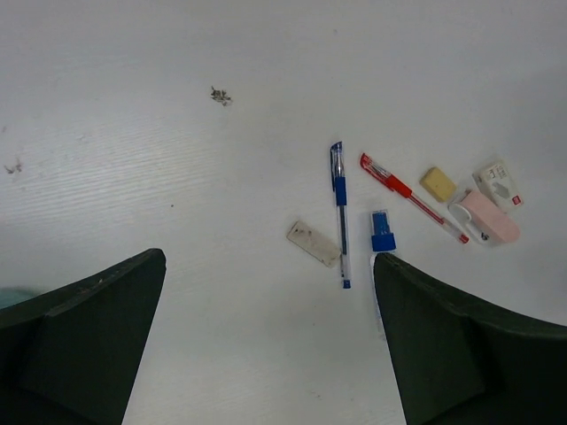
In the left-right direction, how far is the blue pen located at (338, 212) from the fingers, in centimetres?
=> Right: 6.5 cm.
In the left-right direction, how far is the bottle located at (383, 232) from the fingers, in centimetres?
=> Right: 10.6 cm.
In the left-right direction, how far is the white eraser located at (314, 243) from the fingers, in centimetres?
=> Right: 3.8 cm.
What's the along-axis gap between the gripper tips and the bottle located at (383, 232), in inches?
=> Approx. 4.8 in.
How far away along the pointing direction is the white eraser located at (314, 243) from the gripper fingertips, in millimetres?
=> Approx. 114 mm.
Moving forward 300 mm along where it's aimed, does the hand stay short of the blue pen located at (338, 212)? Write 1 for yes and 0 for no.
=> 0
